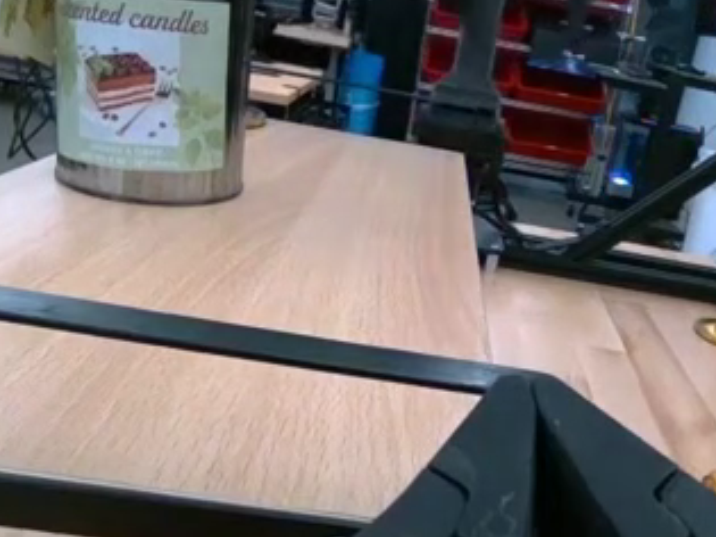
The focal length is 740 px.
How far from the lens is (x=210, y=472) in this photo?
6.03 inches

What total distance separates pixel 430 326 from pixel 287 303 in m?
0.045

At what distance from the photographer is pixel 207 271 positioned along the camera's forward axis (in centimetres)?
25.4

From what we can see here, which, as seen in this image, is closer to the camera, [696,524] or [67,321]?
[696,524]

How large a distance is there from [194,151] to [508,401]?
246mm

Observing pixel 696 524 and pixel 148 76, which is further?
pixel 148 76

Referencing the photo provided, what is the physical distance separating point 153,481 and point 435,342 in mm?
95

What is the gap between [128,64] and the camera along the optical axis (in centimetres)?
29.5

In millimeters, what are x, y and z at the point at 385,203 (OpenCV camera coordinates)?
(14, -31, 357)

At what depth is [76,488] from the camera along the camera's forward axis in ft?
0.484

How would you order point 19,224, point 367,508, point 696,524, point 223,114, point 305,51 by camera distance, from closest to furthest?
point 696,524 < point 367,508 < point 19,224 < point 223,114 < point 305,51

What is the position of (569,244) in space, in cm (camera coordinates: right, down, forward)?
(23.1, -2.6, 77.9)

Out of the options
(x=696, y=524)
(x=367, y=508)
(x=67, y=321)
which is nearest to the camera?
(x=696, y=524)

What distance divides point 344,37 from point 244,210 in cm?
592.7

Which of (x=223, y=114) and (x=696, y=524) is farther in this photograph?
(x=223, y=114)

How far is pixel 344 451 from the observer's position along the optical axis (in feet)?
0.533

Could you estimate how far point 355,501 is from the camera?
0.484 ft

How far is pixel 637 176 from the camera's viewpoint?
192.44 inches

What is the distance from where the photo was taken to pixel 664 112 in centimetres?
472.3

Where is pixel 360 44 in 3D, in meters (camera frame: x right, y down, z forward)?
(0.040, -1.796, 6.024)

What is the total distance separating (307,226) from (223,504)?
177 mm

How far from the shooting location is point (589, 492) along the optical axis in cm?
6.8

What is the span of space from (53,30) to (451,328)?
7.98 inches
